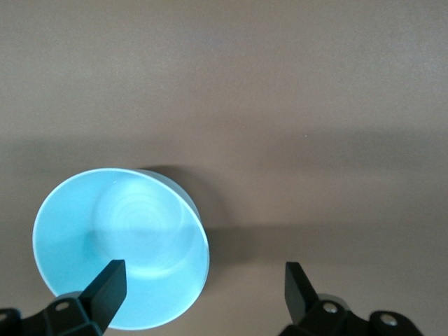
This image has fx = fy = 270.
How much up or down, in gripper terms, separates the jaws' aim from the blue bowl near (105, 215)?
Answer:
up by 1.6 cm
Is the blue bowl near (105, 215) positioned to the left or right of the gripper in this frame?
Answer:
left
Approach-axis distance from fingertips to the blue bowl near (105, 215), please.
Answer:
about 5.8 cm
